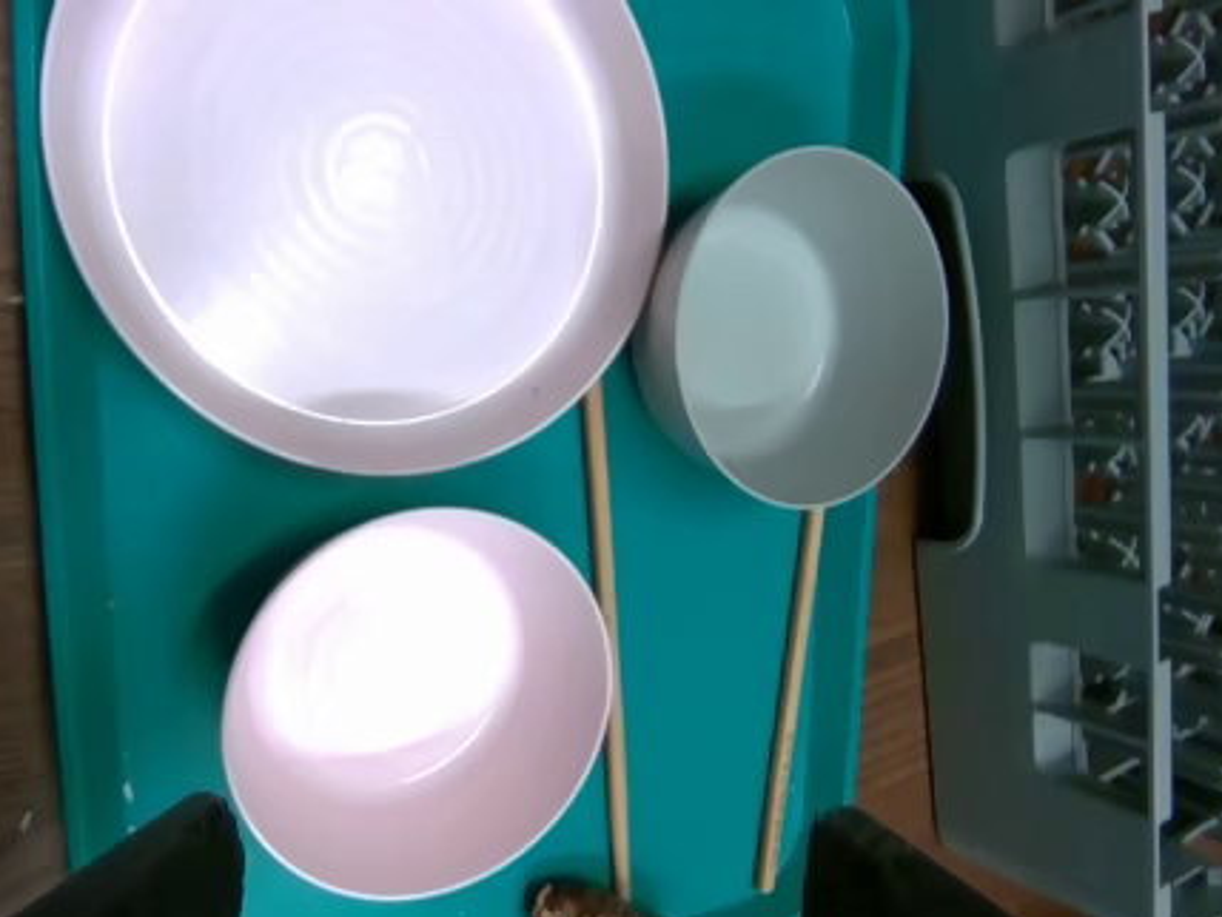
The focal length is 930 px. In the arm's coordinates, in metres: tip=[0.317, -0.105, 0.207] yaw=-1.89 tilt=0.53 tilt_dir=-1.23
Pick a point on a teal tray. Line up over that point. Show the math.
Teal tray: at (186, 516)
Spot straight below the gripper: (236, 531)
Offset right in the picture ≈ -0.014 m
Offset up in the picture ≈ 0.005 m
Picture right, in the arm's axes = (cos(yaw), sin(yaw)) = (cos(-1.89), sin(-1.89)) = (-0.314, -0.949)
Picture up, in the arm's axes = (-sin(yaw), cos(yaw)) = (0.949, -0.314)
Move = offset right × picture right + offset up × picture up = -0.014 × (-0.314, -0.949) + 0.005 × (0.949, -0.314) = (0.009, 0.012) m
Target = tip + move = (0.317, -0.105) + (0.009, 0.012) = (0.326, -0.093) m
Length of the move = √(0.009² + 0.012²) = 0.015 m
Lined up before moving (within 0.02 m)? 0.015 < 0.02, so yes
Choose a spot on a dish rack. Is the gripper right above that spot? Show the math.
Dish rack: at (1083, 616)
Spot straight below the gripper: (236, 531)
Offset right in the picture ≈ 0.298 m
Offset up in the picture ≈ -0.039 m
Picture right, in the arm's axes = (cos(yaw), sin(yaw)) = (cos(-1.89), sin(-1.89)) = (-0.314, -0.949)
Picture up, in the arm's axes = (-sin(yaw), cos(yaw)) = (0.949, -0.314)
Move = offset right × picture right + offset up × picture up = 0.298 × (-0.314, -0.949) + (-0.039) × (0.949, -0.314) = (-0.131, -0.271) m
Target = tip + move = (0.317, -0.105) + (-0.131, -0.271) = (0.186, -0.376) m
Length of the move = √((-0.131)² + (-0.271)²) = 0.301 m
Lined up (within 0.02 m)? 0.301 ≥ 0.02, so no
